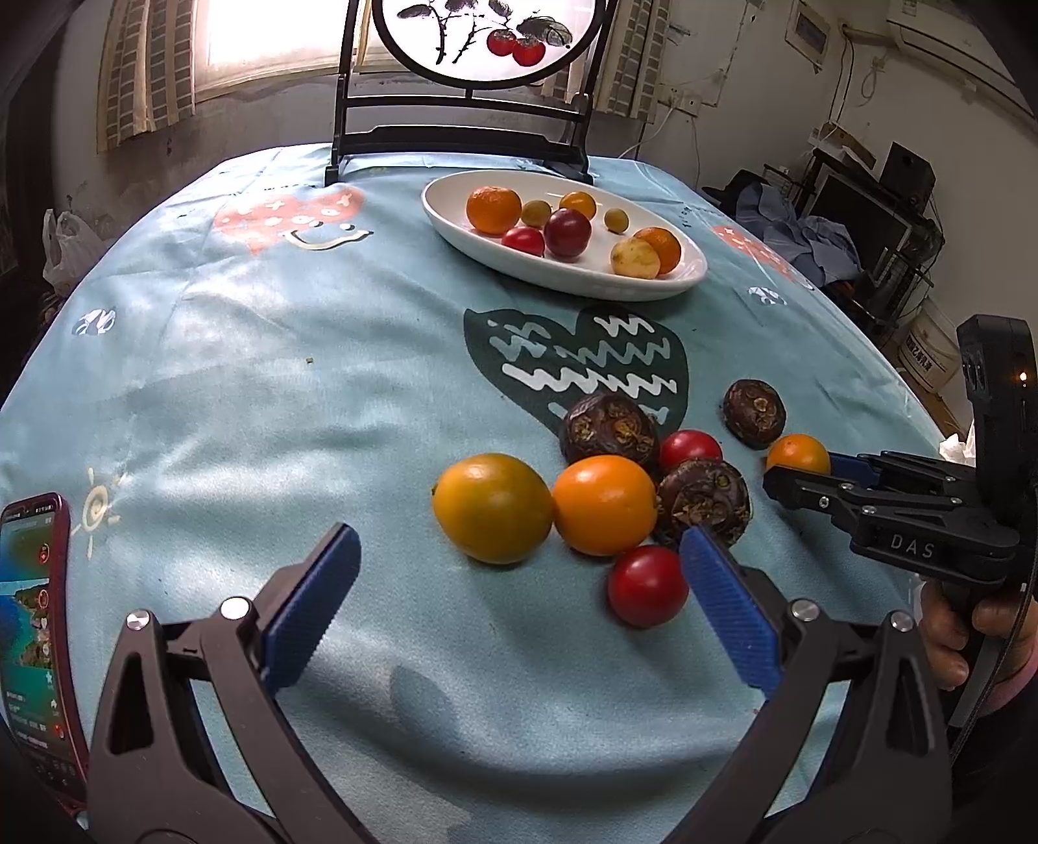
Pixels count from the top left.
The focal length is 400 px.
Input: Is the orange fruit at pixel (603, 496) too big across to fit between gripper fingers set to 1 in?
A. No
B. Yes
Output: B
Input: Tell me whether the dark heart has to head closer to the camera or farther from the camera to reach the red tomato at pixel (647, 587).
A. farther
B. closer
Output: B
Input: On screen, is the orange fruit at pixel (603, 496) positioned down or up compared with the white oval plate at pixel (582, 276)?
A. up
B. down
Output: B
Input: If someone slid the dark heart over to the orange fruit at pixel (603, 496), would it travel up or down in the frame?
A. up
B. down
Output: B
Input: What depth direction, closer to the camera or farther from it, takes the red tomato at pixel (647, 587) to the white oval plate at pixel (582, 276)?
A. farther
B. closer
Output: A
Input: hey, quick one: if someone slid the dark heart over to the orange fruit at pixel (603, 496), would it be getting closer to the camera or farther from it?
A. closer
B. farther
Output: A
